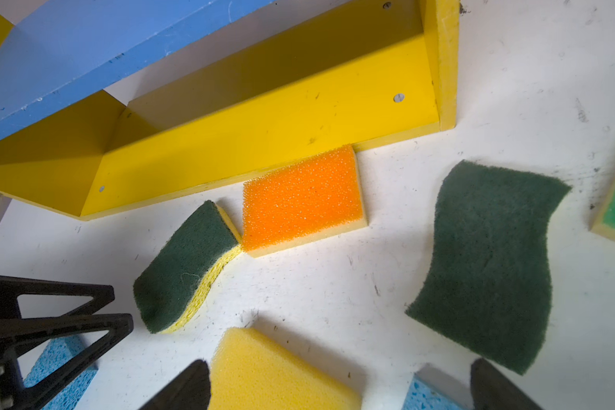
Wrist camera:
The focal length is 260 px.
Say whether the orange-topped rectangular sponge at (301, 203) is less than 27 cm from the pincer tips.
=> Yes
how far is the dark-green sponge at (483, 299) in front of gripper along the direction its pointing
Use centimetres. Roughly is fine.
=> 6 cm
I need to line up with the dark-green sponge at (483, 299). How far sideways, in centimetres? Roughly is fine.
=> 8 cm right
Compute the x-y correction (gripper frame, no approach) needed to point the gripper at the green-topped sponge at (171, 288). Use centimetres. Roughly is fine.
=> 17 cm left, 8 cm down
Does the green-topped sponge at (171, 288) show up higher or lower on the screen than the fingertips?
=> Higher
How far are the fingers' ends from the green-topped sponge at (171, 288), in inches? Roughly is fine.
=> 9 in
